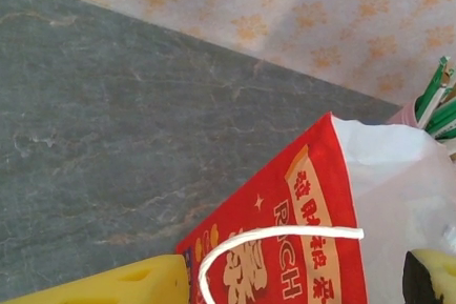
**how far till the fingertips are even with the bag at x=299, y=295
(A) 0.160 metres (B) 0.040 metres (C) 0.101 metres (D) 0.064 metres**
C

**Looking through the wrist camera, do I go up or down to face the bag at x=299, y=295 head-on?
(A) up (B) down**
B

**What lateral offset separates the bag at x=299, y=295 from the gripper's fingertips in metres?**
0.004 metres to the right

